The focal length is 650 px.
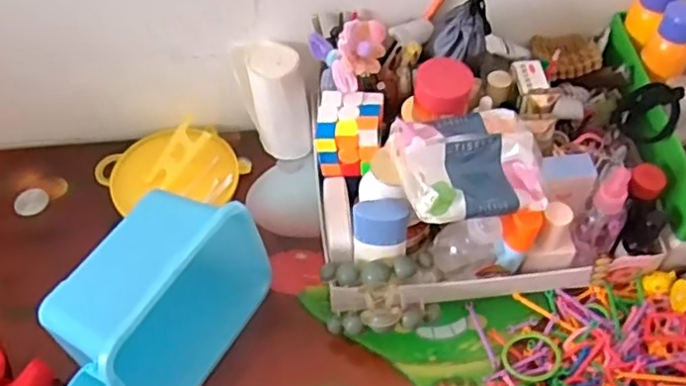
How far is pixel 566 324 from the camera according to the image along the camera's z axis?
56.5cm

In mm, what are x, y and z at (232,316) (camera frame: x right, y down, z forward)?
(-95, 106, 555)

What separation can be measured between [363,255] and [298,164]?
18.0 cm

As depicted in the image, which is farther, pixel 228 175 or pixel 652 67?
pixel 228 175

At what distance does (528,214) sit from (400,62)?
0.603ft

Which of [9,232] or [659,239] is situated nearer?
[659,239]

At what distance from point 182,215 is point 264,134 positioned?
0.19 m

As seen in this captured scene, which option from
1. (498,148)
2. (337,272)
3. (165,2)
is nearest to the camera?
(498,148)

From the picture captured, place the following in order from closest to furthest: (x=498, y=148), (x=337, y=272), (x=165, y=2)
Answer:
(x=498, y=148)
(x=337, y=272)
(x=165, y=2)

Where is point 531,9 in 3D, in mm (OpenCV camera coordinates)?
(184, -179, 632)

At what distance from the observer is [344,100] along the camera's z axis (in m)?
0.57

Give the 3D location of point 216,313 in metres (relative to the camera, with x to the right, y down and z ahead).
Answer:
(-0.105, 0.100, 0.539)

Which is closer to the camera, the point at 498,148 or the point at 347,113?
the point at 498,148

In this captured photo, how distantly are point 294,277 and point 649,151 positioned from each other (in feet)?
1.15

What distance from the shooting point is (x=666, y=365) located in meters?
0.52

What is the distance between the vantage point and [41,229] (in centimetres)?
66.8

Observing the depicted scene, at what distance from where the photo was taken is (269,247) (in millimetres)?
632

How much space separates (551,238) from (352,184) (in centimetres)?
17.7

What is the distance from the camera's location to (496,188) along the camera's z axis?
0.51 metres

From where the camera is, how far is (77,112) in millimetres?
708

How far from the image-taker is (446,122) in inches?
20.67

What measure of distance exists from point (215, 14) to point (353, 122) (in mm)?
177

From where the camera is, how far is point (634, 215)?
567mm
